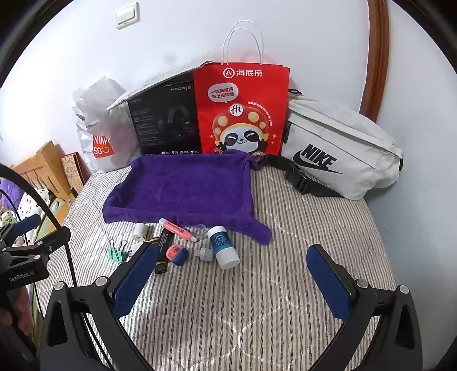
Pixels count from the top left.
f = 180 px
Prompt: Hey, the place where the blue label at <219, 240> is: how would the purple towel at <186, 189> have to move to get there, in the camera's left/right, up/down and forward/back? Use cm.
Response: Right: 9.2 cm, then down: 9.0 cm, then back: 13.0 cm

Prompt: Hey, quick question: would the blue label be narrow enough for the gripper if the fingers open to 2 cm? (yes/no)
Response: No

